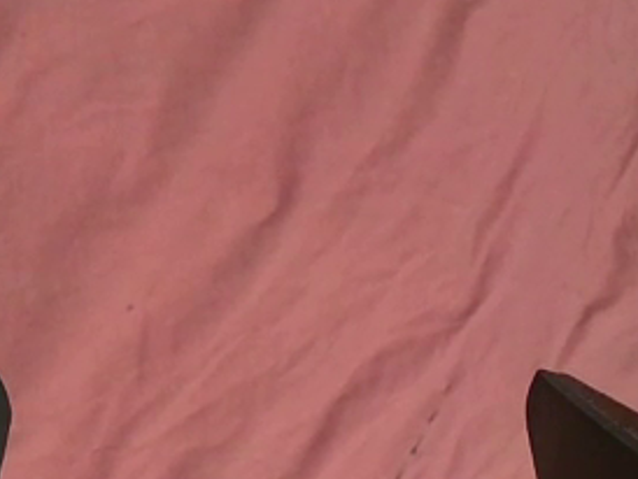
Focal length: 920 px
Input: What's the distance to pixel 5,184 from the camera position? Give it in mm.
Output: 258 millimetres
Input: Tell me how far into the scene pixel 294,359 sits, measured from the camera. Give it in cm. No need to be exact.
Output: 34 centimetres
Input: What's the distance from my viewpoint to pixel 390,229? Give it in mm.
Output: 359 millimetres
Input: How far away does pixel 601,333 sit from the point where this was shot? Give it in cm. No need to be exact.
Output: 47 centimetres
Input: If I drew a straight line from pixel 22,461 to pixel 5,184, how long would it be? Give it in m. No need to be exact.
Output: 0.08 metres
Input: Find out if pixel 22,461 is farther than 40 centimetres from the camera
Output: Nope
